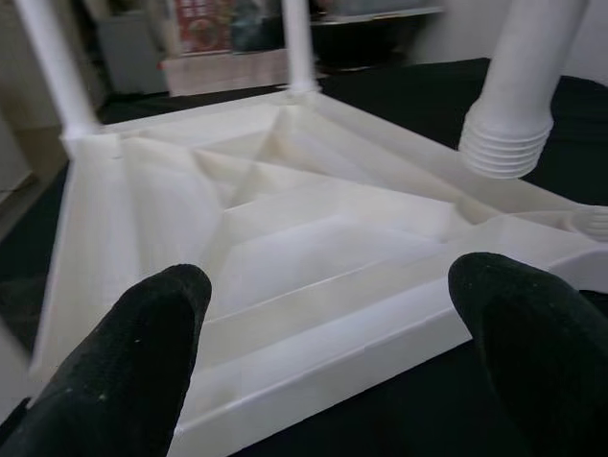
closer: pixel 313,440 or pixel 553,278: pixel 553,278
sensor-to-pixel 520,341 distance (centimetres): 7.3
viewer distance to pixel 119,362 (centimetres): 6.1
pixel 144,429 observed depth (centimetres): 6.5
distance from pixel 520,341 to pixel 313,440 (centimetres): 12.4
